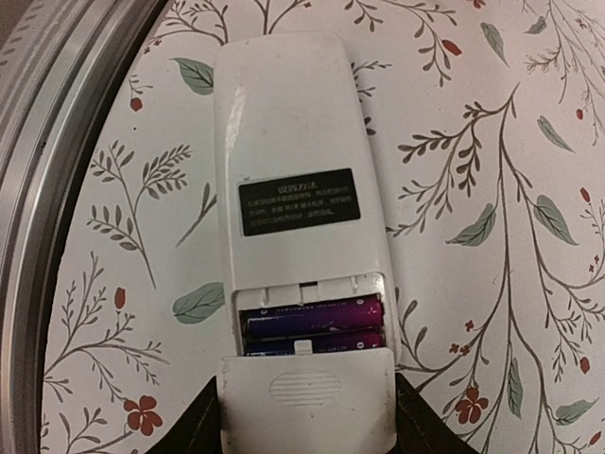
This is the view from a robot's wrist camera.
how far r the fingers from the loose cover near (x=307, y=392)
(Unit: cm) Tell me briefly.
Measured at the fingertips, my distance to the loose cover near (x=307, y=392) is 1.6 centimetres.
